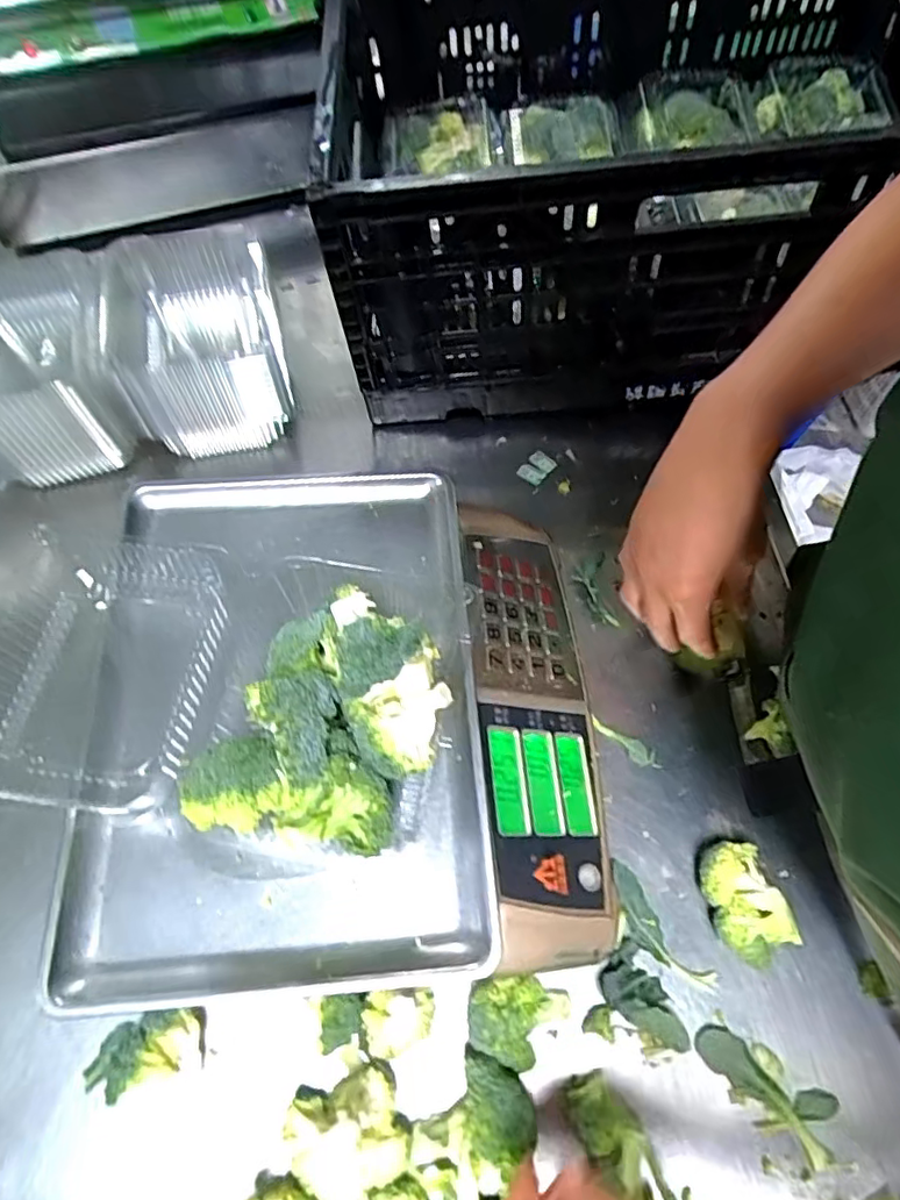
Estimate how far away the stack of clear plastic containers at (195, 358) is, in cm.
60.9
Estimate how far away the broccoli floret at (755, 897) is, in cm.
45.8
